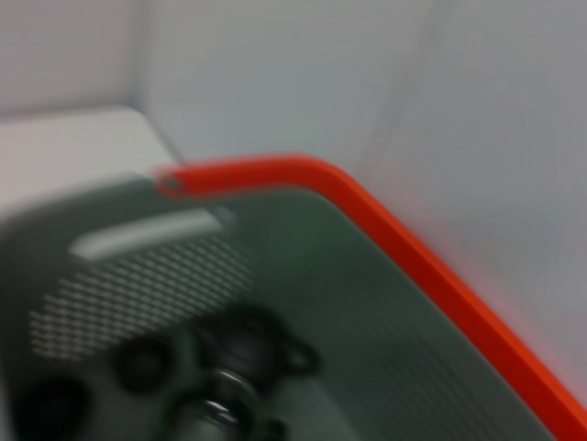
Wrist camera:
Distance of the spot at <479, 243> from the lens?
[A] 36.0 cm
[B] 19.2 cm
[C] 10.3 cm
[A]
Distance of the spot at <455, 354> from the lens?
[A] 37.2 cm
[B] 80.1 cm
[A]
What's farther from the viewpoint: the spot at <52, 328> or the spot at <571, 393>?
[A] the spot at <571, 393>
[B] the spot at <52, 328>
[B]
